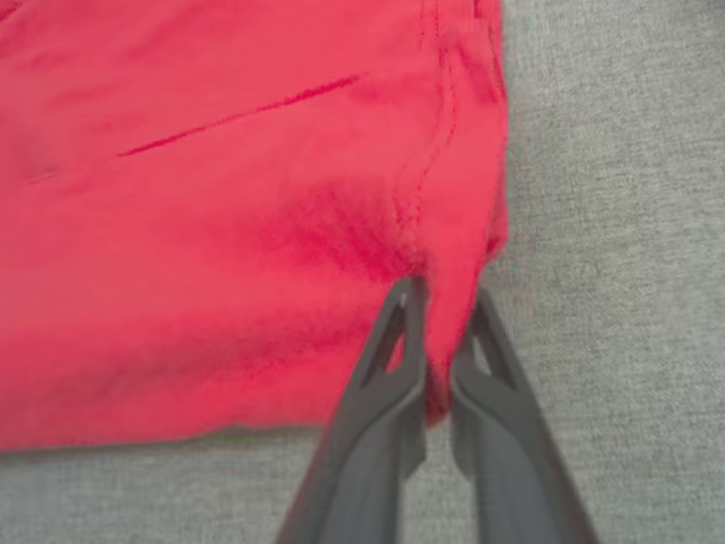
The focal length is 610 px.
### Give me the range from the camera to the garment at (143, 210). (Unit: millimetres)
~186 millimetres

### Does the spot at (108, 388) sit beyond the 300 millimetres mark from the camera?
no

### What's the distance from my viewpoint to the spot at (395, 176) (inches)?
~6.0 inches

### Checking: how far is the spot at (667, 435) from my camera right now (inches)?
~5.5 inches

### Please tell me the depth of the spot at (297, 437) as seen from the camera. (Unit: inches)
~6.7 inches

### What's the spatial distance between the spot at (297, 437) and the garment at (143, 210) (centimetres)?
~8.0 centimetres

